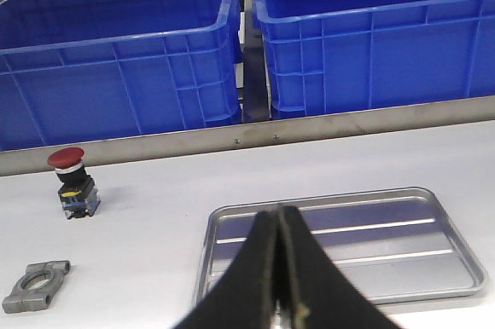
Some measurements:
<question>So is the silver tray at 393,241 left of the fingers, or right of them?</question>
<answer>right</answer>
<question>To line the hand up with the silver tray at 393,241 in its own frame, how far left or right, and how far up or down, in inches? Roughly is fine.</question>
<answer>right by 4, down by 7</answer>
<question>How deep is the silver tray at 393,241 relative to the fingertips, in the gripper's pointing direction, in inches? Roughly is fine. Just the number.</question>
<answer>9</answer>
